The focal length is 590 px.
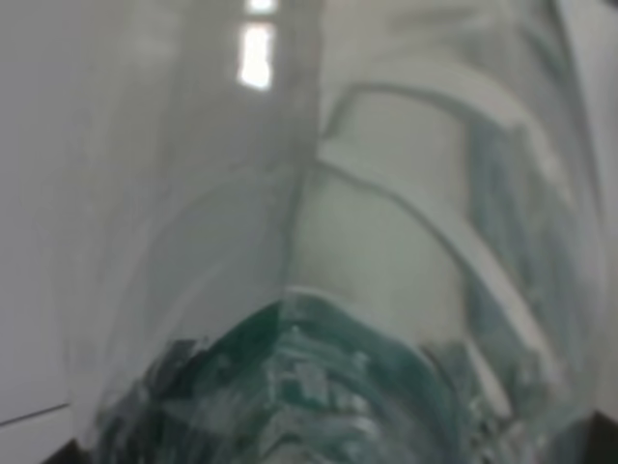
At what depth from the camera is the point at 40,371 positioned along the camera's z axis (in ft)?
0.91

